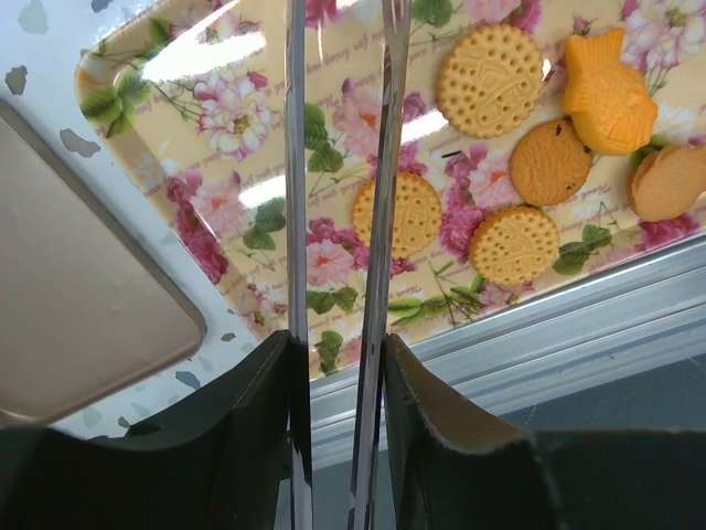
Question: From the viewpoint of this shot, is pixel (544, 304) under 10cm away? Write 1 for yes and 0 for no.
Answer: 0

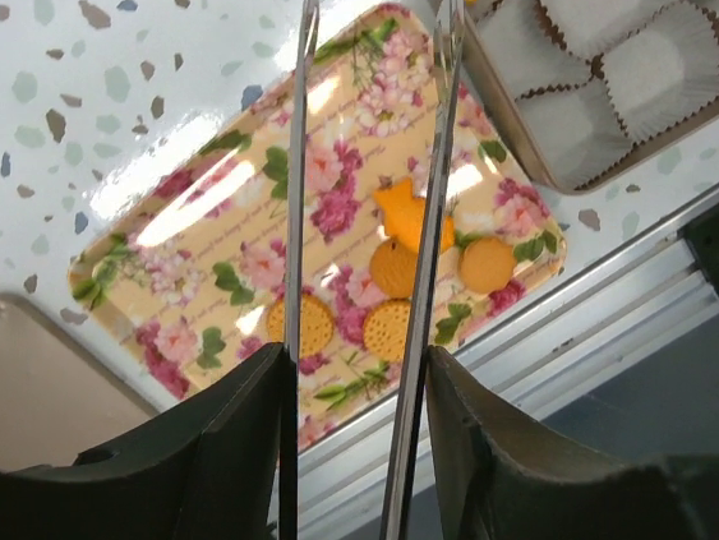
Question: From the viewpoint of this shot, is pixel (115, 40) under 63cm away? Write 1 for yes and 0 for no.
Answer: 1

